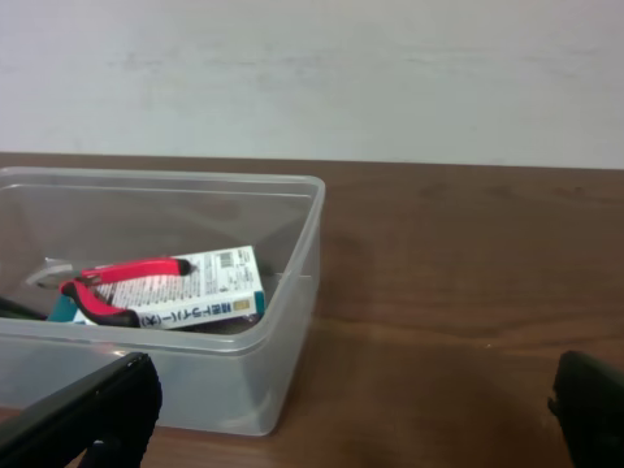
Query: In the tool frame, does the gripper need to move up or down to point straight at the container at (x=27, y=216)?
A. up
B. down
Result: B
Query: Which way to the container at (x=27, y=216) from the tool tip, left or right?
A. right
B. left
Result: B
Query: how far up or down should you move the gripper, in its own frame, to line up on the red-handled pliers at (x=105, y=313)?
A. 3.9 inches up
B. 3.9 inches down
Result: B
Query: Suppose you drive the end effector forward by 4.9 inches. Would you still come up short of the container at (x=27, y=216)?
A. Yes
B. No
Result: A
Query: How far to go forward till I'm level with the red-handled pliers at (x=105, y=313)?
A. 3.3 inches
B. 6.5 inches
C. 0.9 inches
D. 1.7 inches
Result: B
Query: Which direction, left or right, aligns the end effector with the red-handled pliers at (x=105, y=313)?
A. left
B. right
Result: A
